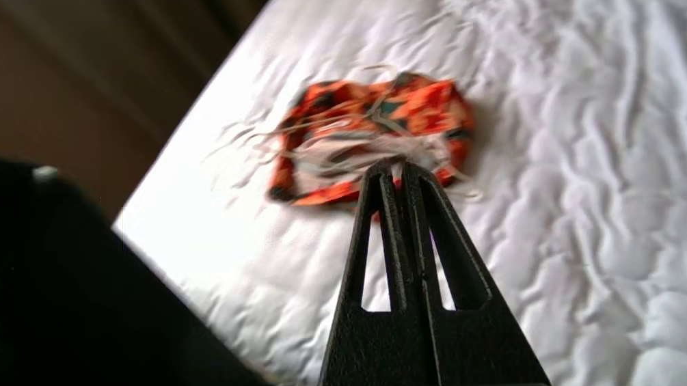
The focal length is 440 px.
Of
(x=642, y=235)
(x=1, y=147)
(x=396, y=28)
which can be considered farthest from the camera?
(x=1, y=147)

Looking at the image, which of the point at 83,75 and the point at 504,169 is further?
the point at 83,75

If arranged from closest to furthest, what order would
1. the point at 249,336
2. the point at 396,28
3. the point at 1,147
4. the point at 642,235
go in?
the point at 642,235
the point at 249,336
the point at 396,28
the point at 1,147

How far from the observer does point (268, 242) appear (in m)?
0.734

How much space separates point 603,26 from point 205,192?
75.7 centimetres

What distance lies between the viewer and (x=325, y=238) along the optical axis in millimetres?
696

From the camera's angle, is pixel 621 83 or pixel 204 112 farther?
pixel 204 112

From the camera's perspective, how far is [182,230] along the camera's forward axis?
2.685ft

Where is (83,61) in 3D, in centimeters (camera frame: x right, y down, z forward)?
(-85.4, -43.4, 147.6)

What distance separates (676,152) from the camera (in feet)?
1.841

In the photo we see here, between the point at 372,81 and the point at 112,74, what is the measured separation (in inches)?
44.73

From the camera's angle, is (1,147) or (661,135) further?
(1,147)

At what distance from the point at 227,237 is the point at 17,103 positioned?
1028mm

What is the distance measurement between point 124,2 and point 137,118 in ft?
1.311

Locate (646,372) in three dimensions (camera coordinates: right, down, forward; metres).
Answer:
(0.332, 0.197, 0.462)

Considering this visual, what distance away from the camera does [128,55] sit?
1.583 metres

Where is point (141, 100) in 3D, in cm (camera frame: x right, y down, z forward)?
(-74.7, -34.4, 165.5)

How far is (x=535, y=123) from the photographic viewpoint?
0.664 m

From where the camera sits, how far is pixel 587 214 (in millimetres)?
567

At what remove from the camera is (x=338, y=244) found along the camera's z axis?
2.228 feet

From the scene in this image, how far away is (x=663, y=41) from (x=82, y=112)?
1613 mm

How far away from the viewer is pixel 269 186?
74.2 centimetres

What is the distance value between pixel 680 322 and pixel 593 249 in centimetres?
11.9
